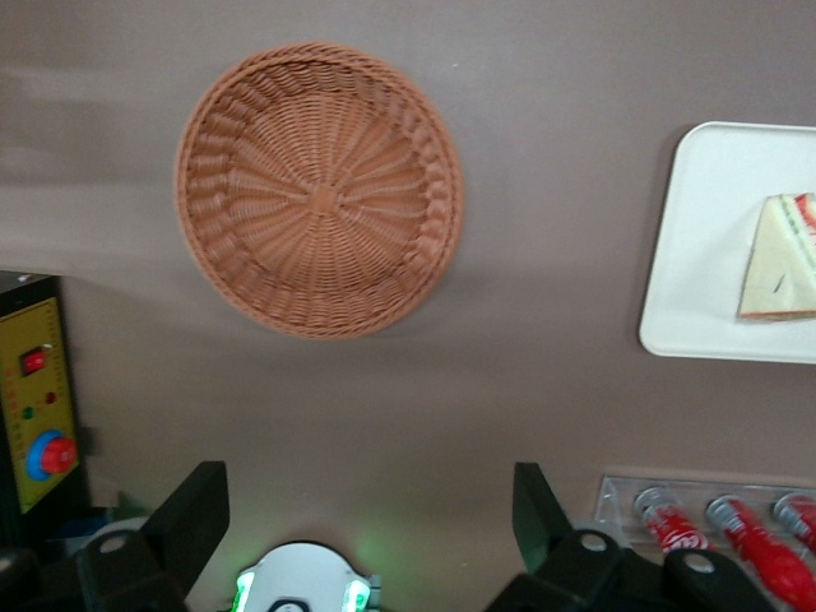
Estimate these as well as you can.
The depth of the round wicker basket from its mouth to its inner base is 4.5 cm.
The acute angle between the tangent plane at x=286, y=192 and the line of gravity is 87 deg.
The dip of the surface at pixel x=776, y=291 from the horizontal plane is 82 deg.
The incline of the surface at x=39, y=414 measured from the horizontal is 89 deg.
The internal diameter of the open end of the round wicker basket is 27.5 cm.
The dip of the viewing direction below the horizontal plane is 73 deg.
